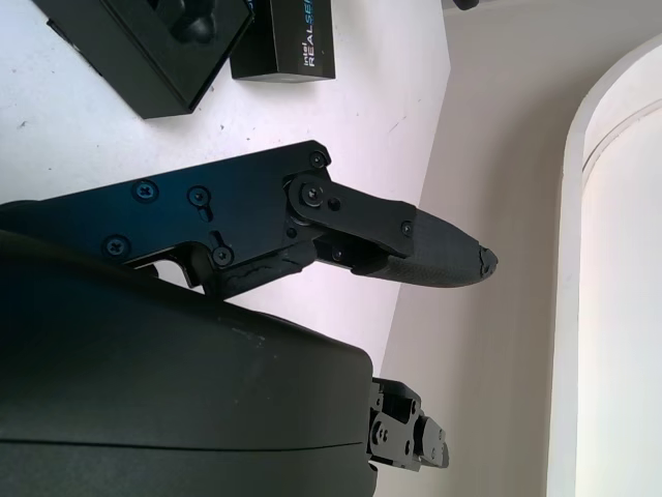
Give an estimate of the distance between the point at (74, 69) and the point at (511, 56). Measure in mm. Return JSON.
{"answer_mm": 1333}

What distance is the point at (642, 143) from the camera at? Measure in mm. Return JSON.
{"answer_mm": 1059}

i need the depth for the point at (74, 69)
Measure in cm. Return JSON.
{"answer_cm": 19.3}

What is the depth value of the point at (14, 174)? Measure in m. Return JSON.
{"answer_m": 0.174}

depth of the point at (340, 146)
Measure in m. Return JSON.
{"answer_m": 0.474}

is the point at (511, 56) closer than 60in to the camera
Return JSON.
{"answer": true}

